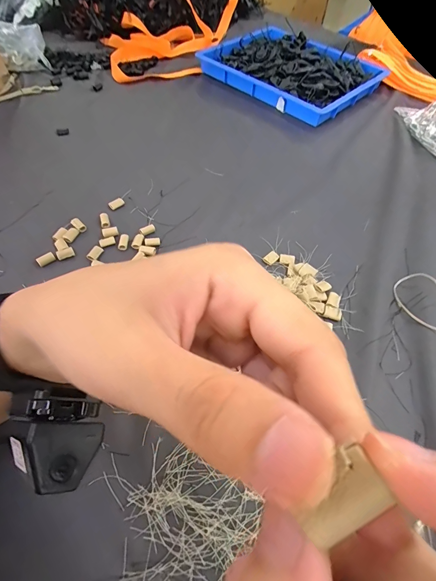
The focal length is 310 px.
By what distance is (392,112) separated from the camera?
64.7 centimetres

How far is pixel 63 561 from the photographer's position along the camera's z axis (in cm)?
22.8

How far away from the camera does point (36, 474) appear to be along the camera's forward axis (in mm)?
132

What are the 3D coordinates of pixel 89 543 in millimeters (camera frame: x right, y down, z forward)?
(-99, 195, 235)

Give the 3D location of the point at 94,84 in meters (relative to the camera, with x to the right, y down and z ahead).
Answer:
(-0.277, -0.461, 0.686)

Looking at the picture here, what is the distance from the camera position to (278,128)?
0.60 m

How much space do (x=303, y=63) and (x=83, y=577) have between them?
869 mm

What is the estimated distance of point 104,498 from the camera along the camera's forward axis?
253mm

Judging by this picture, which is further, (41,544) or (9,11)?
(9,11)

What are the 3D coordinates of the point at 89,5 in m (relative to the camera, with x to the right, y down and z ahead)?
(-0.337, -0.747, 0.802)

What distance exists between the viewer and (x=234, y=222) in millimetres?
451

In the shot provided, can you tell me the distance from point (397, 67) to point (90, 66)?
731 millimetres

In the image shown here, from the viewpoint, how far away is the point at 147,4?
814 millimetres

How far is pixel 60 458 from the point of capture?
0.14 m

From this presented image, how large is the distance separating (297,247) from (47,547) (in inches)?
16.00

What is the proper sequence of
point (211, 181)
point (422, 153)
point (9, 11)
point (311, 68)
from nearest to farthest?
point (211, 181)
point (422, 153)
point (311, 68)
point (9, 11)

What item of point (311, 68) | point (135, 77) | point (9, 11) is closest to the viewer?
point (311, 68)

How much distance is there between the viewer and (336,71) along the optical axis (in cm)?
65.1

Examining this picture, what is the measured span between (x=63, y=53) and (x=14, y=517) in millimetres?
963

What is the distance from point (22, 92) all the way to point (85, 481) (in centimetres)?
75.7

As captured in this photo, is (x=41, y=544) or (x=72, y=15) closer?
(x=41, y=544)

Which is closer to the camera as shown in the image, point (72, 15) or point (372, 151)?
point (372, 151)

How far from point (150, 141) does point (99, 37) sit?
0.52 meters
